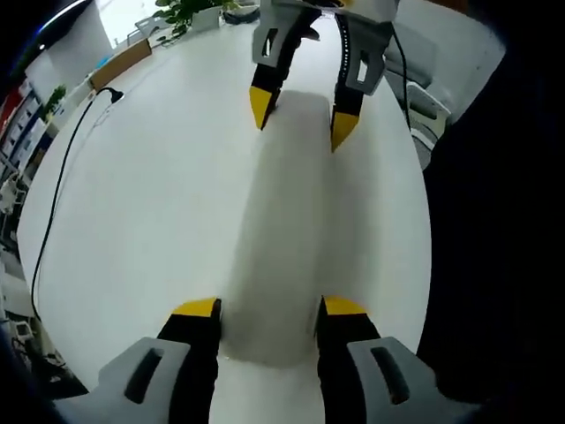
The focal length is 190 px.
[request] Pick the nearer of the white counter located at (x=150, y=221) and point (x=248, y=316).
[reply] point (x=248, y=316)
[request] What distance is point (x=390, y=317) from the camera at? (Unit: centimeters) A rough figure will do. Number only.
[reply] 11
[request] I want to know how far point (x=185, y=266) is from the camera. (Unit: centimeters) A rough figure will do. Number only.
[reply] 13
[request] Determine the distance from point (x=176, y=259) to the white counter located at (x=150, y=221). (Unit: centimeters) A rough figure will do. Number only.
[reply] 5
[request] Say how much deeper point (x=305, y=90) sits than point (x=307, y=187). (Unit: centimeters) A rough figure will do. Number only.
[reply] 9
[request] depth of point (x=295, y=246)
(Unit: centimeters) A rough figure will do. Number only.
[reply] 11
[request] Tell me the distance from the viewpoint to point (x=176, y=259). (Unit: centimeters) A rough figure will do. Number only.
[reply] 13
